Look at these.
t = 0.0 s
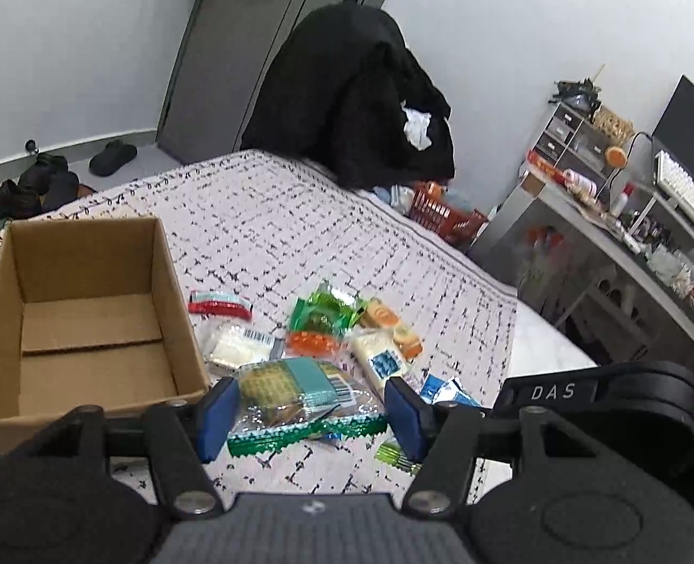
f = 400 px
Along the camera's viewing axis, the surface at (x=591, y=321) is 1143 mm out.
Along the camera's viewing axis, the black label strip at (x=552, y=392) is 125 mm out.
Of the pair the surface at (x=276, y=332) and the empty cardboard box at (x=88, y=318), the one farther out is the surface at (x=276, y=332).
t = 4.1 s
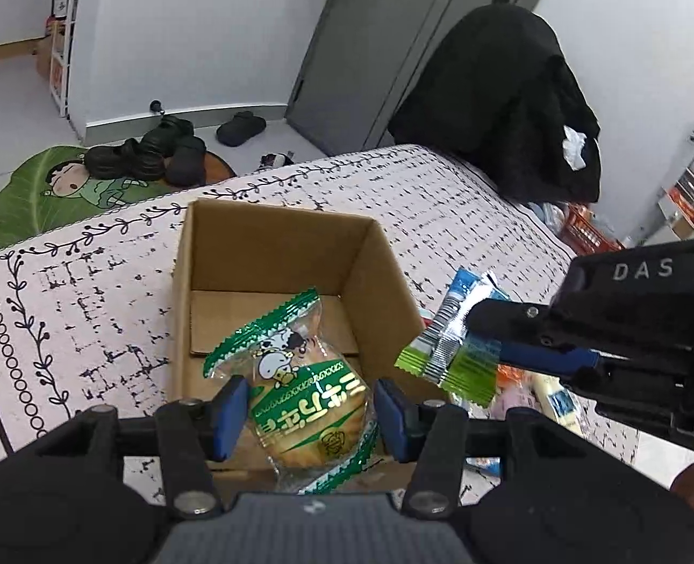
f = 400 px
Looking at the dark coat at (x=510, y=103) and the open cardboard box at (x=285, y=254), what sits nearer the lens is the open cardboard box.
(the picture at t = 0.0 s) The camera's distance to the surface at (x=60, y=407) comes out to 256 mm.
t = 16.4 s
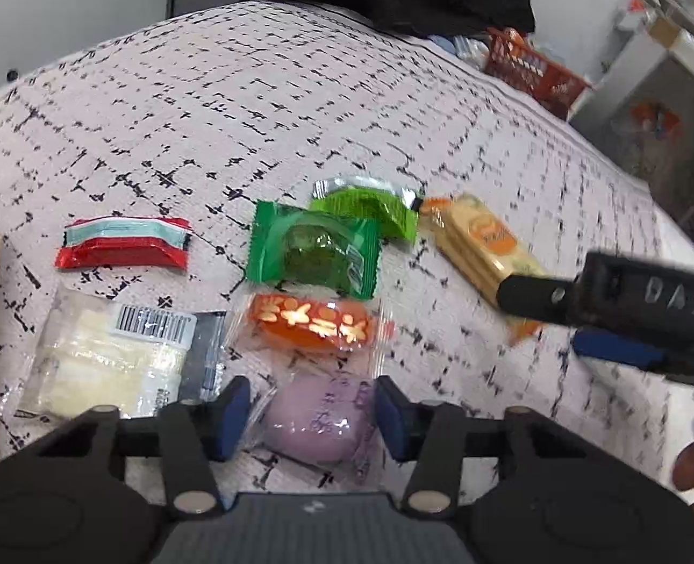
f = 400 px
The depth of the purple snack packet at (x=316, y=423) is 134 mm.
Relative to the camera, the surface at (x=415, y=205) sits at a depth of 237 mm.
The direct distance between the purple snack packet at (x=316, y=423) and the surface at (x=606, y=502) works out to 101 mm.
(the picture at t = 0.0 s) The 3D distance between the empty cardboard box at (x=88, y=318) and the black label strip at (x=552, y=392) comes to 388 mm.
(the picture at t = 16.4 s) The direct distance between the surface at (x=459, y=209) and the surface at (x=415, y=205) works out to 28 mm.
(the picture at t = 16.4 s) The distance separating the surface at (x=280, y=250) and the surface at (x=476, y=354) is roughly 111 mm.
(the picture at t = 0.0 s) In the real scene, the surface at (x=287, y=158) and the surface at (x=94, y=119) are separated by 1068 mm, point to point.
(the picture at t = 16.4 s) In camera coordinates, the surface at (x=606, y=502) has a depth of 52 mm.
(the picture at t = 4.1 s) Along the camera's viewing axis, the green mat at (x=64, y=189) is 934 mm out.
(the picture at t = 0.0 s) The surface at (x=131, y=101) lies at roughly 1389 mm from the camera.
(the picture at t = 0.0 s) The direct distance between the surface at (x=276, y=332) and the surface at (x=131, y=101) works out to 1497 mm.
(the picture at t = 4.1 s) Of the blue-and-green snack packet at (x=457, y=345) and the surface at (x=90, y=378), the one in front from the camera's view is the blue-and-green snack packet at (x=457, y=345).
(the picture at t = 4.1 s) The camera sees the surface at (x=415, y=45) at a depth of 1247 mm.
